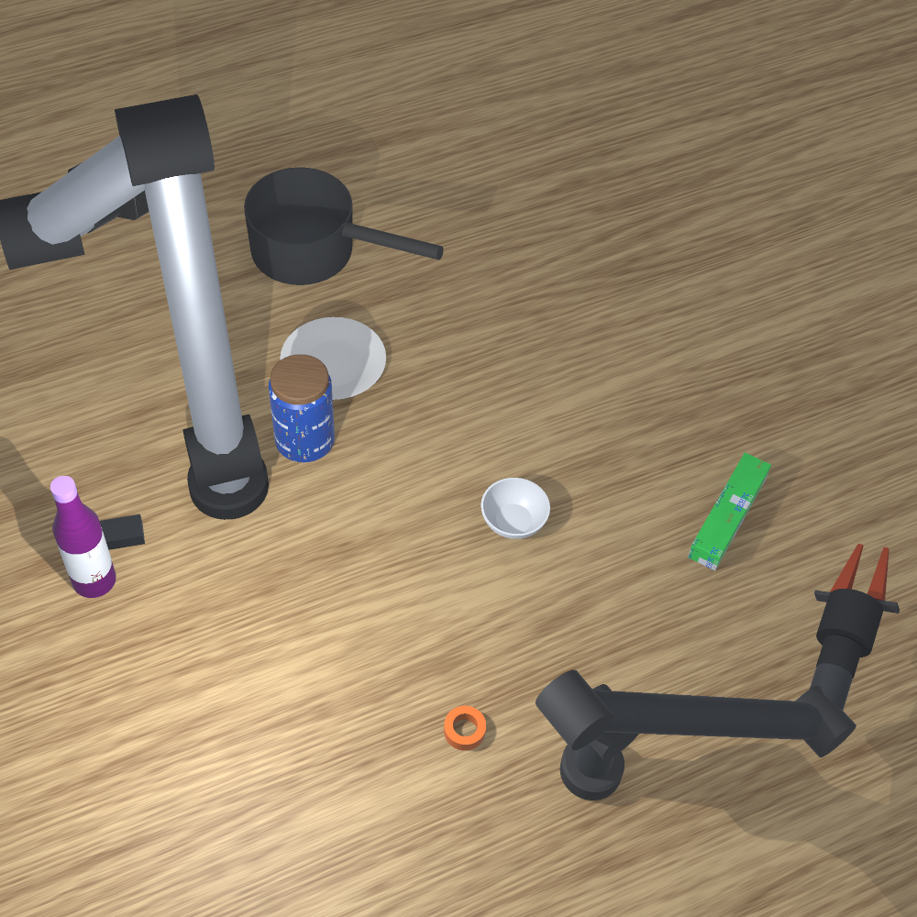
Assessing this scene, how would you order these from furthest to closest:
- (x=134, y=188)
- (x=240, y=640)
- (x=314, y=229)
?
(x=314, y=229), (x=240, y=640), (x=134, y=188)

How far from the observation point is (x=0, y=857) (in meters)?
1.761

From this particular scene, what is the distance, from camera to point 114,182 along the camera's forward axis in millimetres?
1657

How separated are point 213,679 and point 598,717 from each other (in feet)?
1.895

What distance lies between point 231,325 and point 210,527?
1.216ft

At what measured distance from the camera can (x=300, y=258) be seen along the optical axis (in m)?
2.251

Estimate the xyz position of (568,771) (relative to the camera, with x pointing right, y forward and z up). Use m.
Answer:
(0.139, 1.814, -0.393)

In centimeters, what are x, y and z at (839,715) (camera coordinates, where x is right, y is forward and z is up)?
(46.9, 177.8, -31.7)

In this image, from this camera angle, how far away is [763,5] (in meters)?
2.750

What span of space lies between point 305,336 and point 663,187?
2.248 feet

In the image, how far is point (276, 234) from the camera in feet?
7.746

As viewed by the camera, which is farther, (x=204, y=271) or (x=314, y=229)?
(x=314, y=229)

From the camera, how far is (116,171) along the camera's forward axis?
164.5 cm

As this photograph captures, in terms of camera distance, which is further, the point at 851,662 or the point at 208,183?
the point at 208,183

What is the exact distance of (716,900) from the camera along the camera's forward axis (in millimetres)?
1763

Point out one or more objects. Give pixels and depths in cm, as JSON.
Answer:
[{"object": "jar", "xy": [302, 408], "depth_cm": 199.8}, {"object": "bowl", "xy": [515, 507], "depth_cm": 207.4}]

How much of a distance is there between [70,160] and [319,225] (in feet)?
1.481

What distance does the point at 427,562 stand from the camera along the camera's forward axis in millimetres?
2021
